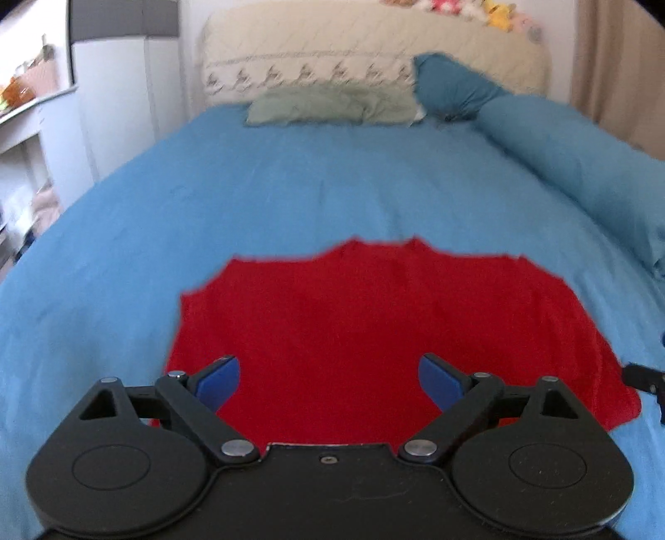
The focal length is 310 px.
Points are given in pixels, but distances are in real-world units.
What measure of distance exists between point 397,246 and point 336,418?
0.26 meters

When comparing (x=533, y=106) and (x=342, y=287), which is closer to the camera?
(x=342, y=287)

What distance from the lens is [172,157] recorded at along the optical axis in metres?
0.72

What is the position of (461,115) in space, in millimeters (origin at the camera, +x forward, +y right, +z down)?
(1093, 576, -747)

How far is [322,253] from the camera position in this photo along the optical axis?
40.2 centimetres

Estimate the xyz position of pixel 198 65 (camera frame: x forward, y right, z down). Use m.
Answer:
(1.210, -0.684, -1.176)

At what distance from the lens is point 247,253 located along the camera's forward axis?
1.317 feet

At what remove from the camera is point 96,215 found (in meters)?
0.48

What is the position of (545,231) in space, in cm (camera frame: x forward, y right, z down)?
(45.9, 40.1, -10.4)

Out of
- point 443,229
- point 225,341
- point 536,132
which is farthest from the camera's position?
point 536,132

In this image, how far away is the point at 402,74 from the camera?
116.0cm

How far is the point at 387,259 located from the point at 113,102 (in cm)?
110.0

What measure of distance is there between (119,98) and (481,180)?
1.21 m

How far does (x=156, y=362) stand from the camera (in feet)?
0.88

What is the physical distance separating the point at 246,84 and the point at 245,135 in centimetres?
61.0

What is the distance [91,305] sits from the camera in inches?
12.42

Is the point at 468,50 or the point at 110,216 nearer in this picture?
the point at 110,216

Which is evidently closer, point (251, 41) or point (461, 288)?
point (461, 288)

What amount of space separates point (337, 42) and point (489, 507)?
158.4cm

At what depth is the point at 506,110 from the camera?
78.1 centimetres

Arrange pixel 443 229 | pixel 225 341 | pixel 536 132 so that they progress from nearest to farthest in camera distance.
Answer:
pixel 225 341 < pixel 443 229 < pixel 536 132

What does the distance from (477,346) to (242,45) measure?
1.57 meters

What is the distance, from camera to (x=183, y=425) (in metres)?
0.07
